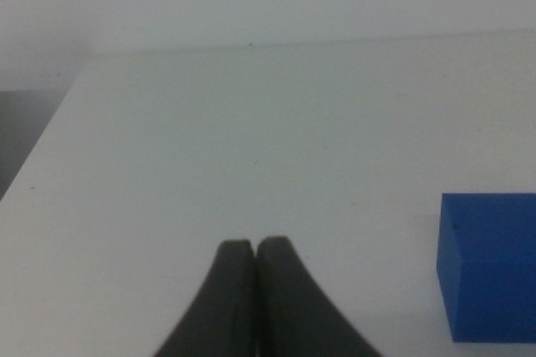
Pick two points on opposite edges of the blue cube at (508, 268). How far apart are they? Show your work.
True size ≈ 6.9 cm
Edge pixels: (508, 194), (508, 342)
Size in the image = 342 − 194 = 148 px
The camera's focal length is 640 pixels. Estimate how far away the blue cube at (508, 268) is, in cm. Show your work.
Distance from the camera = focal length × true size ÷ size in the image = 640 × 6.9 ÷ 148 = 29.8 cm
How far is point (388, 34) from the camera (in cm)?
61.6
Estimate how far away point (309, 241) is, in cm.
37.3
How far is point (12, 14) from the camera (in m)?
0.621
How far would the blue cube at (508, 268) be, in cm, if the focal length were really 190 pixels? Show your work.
Distance from the camera = focal length × true size ÷ size in the image = 190 × 6.9 ÷ 148 = 8.9 cm
